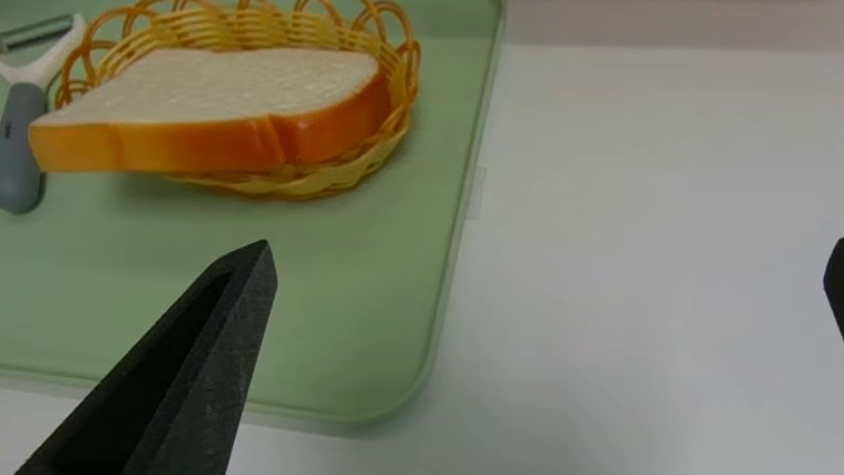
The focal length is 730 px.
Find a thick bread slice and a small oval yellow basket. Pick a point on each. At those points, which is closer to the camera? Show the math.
Thick bread slice: at (254, 109), depth ≈ 28.4 cm
Small oval yellow basket: at (339, 26), depth ≈ 35.8 cm
Depths: 28.4 < 35.8
Closer to the camera: thick bread slice
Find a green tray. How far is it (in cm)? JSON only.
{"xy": [57, 280], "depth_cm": 36.1}
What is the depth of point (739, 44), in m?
0.375
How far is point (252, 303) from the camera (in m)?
0.109
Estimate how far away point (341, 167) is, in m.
0.317
